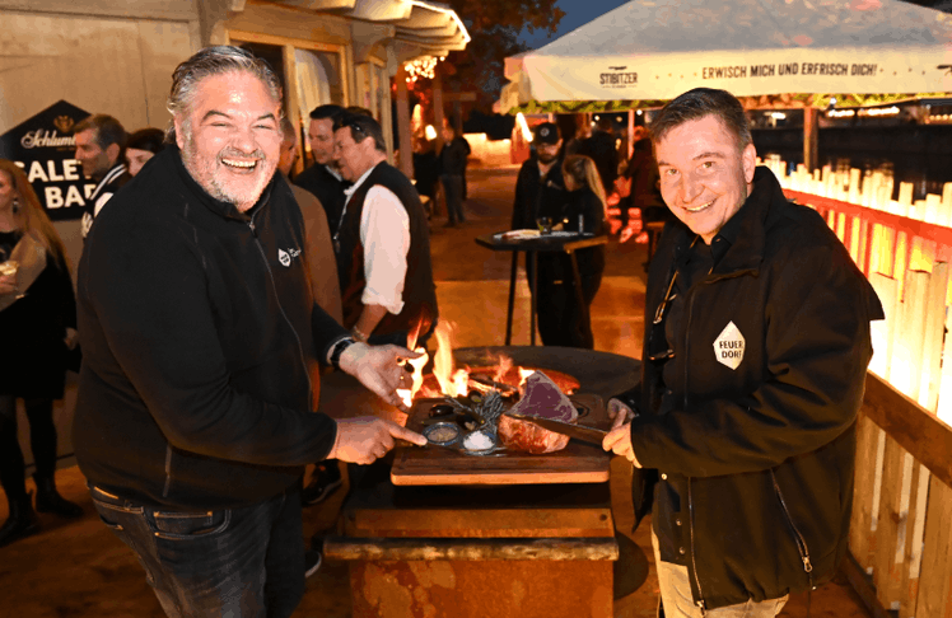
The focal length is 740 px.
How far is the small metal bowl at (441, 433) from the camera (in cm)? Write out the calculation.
Edges: (422, 433), (460, 433)
Physical size ≈ 13.5 cm
Size in the image = 460 − 422 = 38 px
Distance from the camera = focal length × physical size ÷ size in the image = 740 × 13.5 ÷ 38 = 262.9 cm
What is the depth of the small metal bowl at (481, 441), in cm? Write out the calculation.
Edges: (461, 445), (496, 445)
Physical size ≈ 12.3 cm
Size in the image = 496 − 461 = 35 px
Distance from the camera = focal length × physical size ÷ size in the image = 740 × 12.3 ÷ 35 = 260.1 cm
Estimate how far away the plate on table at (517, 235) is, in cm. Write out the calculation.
Edges: (494, 235), (540, 233)
Physical size ≈ 40.3 cm
Size in the image = √((540 − 494)² + (235 − 233)²) = 46 px
Distance from the camera = focal length × physical size ÷ size in the image = 740 × 40.3 ÷ 46 = 648.3 cm
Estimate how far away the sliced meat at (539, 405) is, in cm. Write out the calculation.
Edges: (553, 381), (508, 448)
Physical size ≈ 27.6 cm
Size in the image = √((553 − 508)² + (448 − 381)²) = 81 px
Distance from the camera = focal length × physical size ÷ size in the image = 740 × 27.6 ÷ 81 = 252.1 cm
